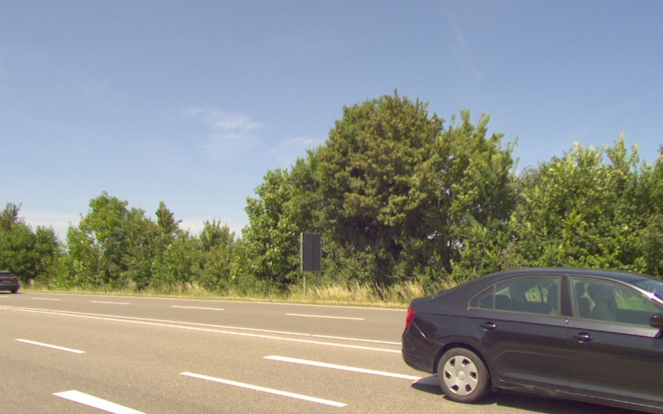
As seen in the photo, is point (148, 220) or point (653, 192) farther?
point (148, 220)

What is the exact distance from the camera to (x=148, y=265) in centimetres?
3747

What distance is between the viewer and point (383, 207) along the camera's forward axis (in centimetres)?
2480

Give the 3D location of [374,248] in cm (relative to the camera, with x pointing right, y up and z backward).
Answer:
(193, -183, -2555)

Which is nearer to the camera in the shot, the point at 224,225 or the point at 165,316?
the point at 165,316

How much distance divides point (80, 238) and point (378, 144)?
1169 inches

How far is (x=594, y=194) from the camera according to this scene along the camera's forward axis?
19.6 metres

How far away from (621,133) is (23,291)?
32728 mm

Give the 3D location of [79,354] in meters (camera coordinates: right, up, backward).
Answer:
(-4.42, -2.51, -9.73)

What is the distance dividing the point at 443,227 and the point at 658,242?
8217mm

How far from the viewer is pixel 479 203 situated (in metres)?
24.1

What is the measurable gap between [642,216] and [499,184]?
16.4 feet

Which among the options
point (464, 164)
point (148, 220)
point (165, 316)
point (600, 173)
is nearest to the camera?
point (165, 316)

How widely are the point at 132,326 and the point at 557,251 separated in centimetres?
1463

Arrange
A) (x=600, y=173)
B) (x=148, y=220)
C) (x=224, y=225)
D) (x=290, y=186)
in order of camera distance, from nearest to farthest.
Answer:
1. (x=600, y=173)
2. (x=290, y=186)
3. (x=224, y=225)
4. (x=148, y=220)

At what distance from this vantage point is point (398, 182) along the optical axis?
901 inches

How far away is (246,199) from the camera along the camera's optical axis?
104 ft

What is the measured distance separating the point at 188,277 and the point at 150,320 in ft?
64.0

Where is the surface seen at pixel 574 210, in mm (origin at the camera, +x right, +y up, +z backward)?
(8684, -161, -20330)

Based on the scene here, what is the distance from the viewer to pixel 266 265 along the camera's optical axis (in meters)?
29.8

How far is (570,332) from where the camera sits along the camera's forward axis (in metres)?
5.29

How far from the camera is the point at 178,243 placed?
41150 millimetres

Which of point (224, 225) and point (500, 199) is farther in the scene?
point (224, 225)
